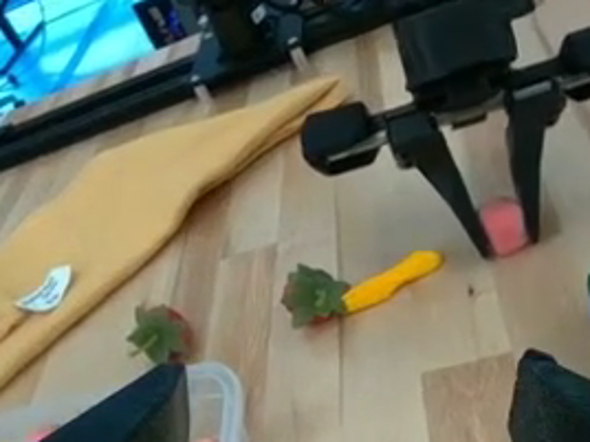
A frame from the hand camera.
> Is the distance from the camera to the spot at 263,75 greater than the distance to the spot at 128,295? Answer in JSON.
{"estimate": true}
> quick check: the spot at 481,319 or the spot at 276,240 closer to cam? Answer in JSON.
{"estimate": "spot at 481,319"}
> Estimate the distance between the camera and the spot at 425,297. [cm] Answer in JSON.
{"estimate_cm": 40.3}
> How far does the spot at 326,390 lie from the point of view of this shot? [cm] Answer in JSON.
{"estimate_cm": 37.8}
